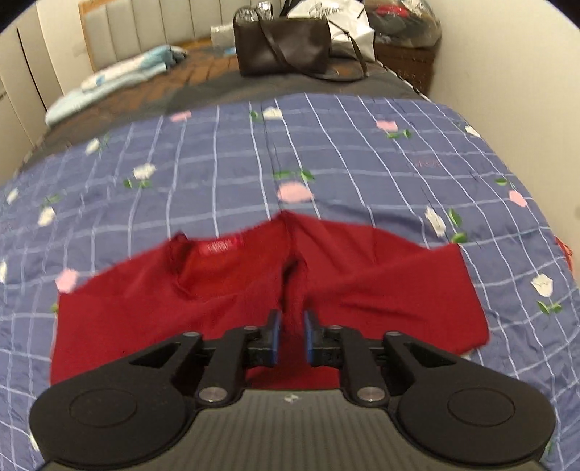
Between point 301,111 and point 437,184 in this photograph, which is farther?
point 301,111

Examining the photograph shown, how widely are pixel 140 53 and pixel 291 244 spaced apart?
1570 millimetres

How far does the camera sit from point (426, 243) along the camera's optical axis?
33.0 centimetres

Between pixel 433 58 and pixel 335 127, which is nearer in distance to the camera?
pixel 335 127

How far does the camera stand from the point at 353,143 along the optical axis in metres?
0.440

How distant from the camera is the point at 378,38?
3.694 ft

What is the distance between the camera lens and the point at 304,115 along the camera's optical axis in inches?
19.35

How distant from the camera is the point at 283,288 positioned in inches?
11.26

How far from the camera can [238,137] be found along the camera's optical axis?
453mm

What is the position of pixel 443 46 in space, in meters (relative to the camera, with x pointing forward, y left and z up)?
(1.148, -0.972, 1.326)

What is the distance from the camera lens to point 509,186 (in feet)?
1.261

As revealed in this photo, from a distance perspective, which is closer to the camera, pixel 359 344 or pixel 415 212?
pixel 359 344

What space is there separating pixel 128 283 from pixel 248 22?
81.8 centimetres

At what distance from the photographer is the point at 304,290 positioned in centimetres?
28.9

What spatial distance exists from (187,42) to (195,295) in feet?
4.945

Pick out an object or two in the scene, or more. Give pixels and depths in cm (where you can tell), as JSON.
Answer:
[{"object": "brown woven mat", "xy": [210, 65], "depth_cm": 84.5}, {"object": "dark brown handbag", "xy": [281, 45], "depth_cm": 65.2}, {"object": "grey sheet", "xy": [203, 92], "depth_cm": 67.8}, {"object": "plain cream wall", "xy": [508, 54]}, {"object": "blue quilt", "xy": [362, 152], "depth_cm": 42.5}, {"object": "padded pale headboard", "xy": [144, 25]}]

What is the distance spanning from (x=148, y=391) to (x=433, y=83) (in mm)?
2069

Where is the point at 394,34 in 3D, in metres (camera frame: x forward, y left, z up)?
(1.080, -0.584, 1.242)
